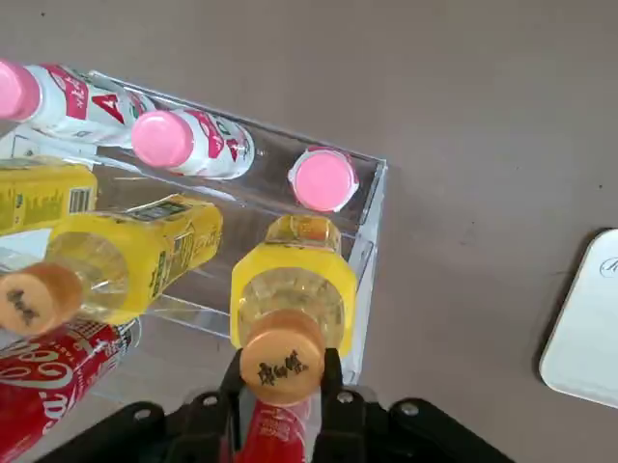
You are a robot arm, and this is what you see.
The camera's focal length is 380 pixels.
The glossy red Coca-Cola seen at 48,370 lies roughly 0.145 metres from the fingertips.
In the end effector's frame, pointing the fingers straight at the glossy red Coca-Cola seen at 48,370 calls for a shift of 0.135 metres left and 0.027 metres down.
